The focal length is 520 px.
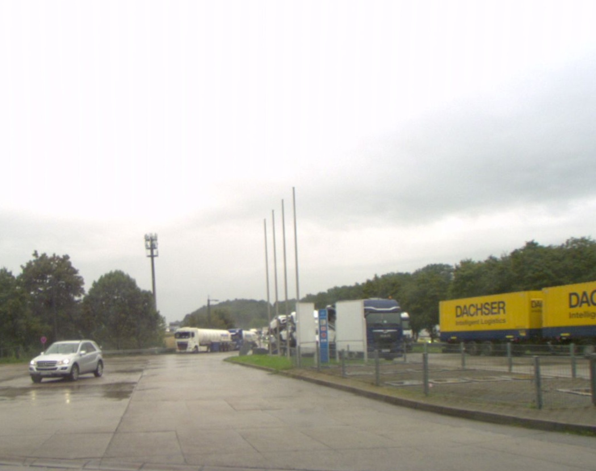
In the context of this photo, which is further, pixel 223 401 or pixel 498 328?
pixel 498 328

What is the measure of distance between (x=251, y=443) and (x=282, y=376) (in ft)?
45.4

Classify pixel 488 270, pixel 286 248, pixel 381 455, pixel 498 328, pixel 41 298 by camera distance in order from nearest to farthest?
pixel 381 455 < pixel 286 248 < pixel 498 328 < pixel 41 298 < pixel 488 270

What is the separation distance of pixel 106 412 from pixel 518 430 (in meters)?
8.11

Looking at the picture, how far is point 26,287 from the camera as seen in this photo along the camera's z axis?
5160 centimetres

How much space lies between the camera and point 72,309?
180ft

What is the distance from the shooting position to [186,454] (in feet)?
22.5

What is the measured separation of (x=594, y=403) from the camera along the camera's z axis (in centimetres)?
978

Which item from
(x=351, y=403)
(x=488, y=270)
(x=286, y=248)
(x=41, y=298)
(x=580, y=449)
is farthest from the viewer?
(x=488, y=270)

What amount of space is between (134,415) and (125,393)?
494cm

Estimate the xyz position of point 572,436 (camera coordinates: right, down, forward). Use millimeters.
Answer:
(3883, 2956, 8274)

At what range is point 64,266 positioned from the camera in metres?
55.7

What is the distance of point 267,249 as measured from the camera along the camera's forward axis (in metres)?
37.7

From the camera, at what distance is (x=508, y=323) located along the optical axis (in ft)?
116

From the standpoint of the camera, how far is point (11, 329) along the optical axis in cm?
4935

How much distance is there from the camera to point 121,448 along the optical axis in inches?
283

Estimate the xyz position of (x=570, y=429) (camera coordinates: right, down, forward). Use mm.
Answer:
(4028, 2995, 8673)

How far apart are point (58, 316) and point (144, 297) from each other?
40.6ft

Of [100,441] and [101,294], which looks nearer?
[100,441]

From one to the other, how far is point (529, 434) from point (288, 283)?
24.2 metres

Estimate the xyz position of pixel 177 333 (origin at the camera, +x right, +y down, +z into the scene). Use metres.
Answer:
(-16.12, 12.70, 67.12)

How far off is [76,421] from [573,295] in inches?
1146

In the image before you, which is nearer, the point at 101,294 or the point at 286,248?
the point at 286,248
